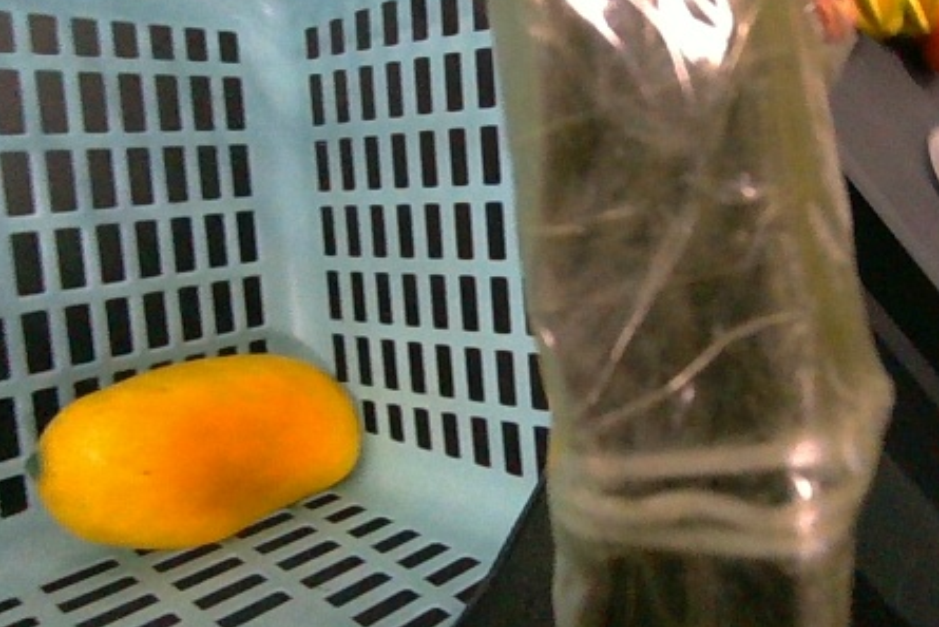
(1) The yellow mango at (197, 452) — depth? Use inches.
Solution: around 11.1 inches
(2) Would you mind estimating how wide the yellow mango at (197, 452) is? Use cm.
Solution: around 6.4 centimeters
